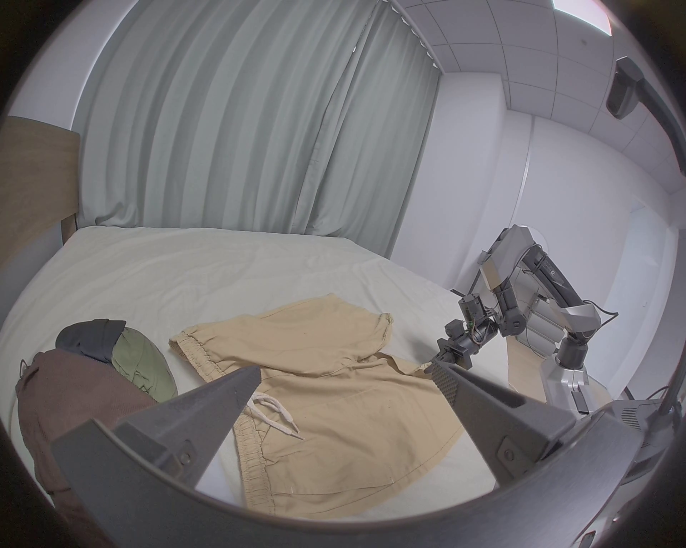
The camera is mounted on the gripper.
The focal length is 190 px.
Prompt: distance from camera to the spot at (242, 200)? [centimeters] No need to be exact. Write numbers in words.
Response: One hundred three centimetres.

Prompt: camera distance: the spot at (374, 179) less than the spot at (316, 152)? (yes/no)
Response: No.

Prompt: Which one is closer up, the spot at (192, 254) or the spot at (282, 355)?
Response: The spot at (282, 355).

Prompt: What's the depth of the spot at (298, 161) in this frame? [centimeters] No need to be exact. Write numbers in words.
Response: One hundred fifteen centimetres.

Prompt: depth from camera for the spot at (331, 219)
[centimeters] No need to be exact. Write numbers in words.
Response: One hundred fifty-four centimetres.

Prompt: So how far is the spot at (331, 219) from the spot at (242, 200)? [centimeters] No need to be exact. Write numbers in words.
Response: Seventy-three centimetres.

